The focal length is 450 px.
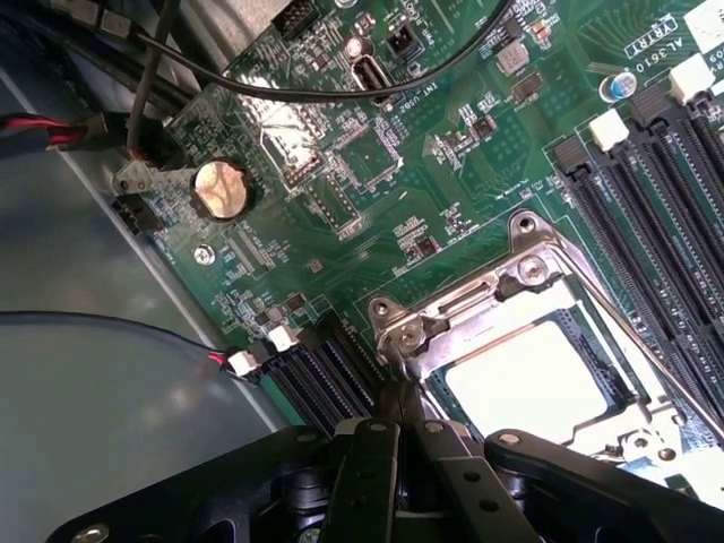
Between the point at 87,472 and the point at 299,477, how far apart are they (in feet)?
0.202

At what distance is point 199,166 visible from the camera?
0.160 meters

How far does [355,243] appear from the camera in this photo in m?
0.155

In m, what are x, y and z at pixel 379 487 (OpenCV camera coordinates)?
(0.003, 0.039, 0.081)

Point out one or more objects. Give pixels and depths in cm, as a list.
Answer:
- cpu (527,379): 14.8 cm
- green motherboard (375,147): 14.4 cm
- coin battery (218,190): 15.6 cm

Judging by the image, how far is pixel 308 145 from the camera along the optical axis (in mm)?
149

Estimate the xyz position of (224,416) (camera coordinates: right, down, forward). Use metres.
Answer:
(-0.051, 0.052, 0.164)

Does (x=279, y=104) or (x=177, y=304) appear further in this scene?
(x=177, y=304)

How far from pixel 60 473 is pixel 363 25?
14.8 centimetres

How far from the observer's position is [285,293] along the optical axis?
168 mm

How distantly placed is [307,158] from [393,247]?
4.2 cm

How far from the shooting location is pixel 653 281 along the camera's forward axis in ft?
0.440

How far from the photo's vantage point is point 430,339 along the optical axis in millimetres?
153

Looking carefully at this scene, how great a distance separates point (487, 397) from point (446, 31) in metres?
0.117

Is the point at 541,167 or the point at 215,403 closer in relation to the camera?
the point at 541,167

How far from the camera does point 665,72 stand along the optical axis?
0.120m

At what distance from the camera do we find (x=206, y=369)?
0.551 ft

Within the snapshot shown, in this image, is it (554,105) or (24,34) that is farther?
(24,34)
